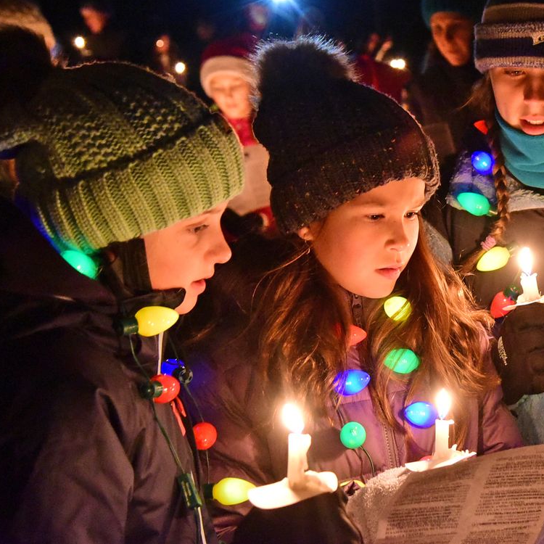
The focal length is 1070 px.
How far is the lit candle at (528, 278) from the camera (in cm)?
126.2
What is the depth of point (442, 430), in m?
1.082
